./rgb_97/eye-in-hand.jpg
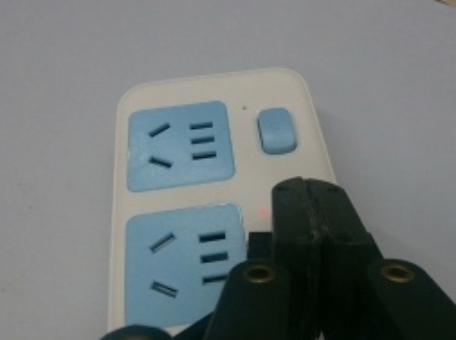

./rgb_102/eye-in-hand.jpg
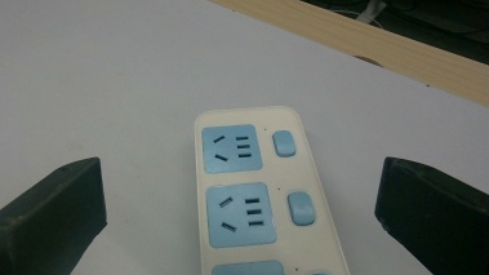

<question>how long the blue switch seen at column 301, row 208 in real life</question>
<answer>close to 1.8 cm</answer>
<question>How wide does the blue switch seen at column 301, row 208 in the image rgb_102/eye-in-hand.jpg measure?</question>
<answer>I'd estimate 1.2 cm.</answer>
